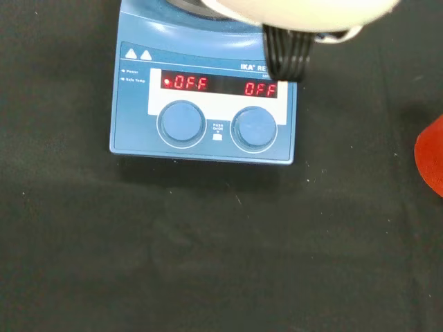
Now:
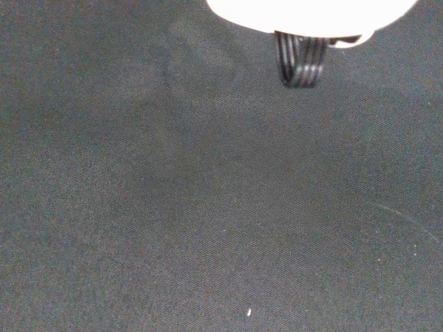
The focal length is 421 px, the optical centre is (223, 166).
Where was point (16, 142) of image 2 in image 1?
[55, 303]
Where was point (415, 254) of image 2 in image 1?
out of view
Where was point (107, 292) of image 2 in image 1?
out of view
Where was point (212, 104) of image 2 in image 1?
[178, 269]
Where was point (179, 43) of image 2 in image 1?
[157, 233]
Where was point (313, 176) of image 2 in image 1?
[246, 311]
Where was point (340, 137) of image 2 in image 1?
[260, 284]
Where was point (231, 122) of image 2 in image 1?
[191, 279]
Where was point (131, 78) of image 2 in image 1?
[128, 256]
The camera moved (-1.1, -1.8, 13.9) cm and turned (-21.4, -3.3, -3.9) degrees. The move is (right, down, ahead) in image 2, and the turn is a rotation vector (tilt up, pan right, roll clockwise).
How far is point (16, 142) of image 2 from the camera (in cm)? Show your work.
In image 1: (55, 303)
Lens distortion: small
Corrected for the turn = (55, 303) rotated by (21.4, 3.3, 3.9) degrees = (86, 130)
Disparity in x = 86 - 16 = 70 px
Pixels from centre = 86 - 223 = -137 px
Depth = (focal length * move right - pixels from centre * move ahead) / disparity = (421 * (-1.1) - (-137) * 13.9) / 70 = (-463.1 - (-1904.3)) / 70 = 1441.2 / 70 = 20.6 cm
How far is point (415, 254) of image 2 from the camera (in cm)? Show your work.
In image 1: out of view, so can't triangulate
Estimated depth: about 22.1 cm
